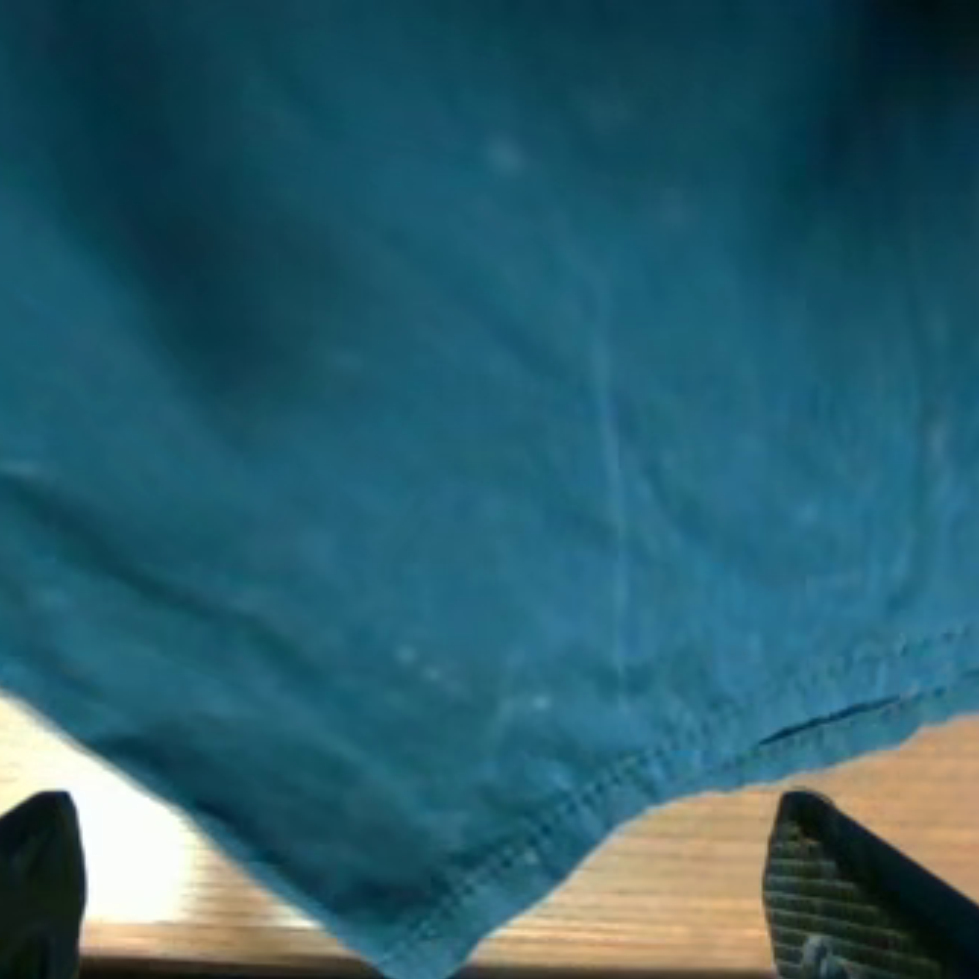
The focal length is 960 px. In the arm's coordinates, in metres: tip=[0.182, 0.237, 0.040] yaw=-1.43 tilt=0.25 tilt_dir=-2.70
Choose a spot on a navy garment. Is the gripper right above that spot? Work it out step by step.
Navy garment: at (520, 411)
Spot straight below the gripper: (394, 526)
Error right in the image ≈ 0.017 m
Error up in the image ≈ 0.019 m
Image right, in the arm's axes = (cos(yaw), sin(yaw)) = (cos(-1.43), sin(-1.43)) = (0.140, -0.990)
Image up, in the arm's axes = (-sin(yaw), cos(yaw)) = (0.990, 0.140)
Move = error right × image right + error up × image up = 0.017 × (0.140, -0.990) + 0.019 × (0.990, 0.140) = (0.021, -0.014) m
Goal = tip + move = (0.182, 0.237) + (0.021, -0.014) = (0.203, 0.223) m
Distance to move = √(0.021² + (-0.014)²) = 0.025 m
Lined up (within 0.02 m)? 0.025 ≥ 0.02, so no
